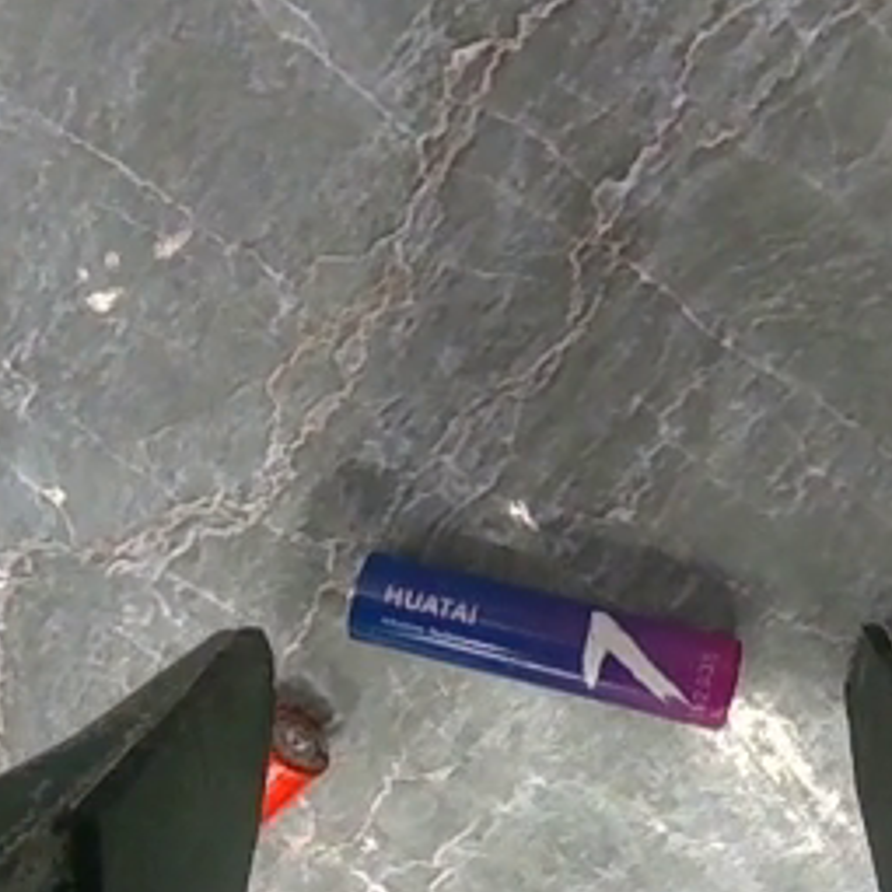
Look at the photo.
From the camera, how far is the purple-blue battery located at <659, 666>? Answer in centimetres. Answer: Somewhere near 14.8cm.
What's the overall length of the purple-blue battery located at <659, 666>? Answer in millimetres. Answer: Approximately 43mm.
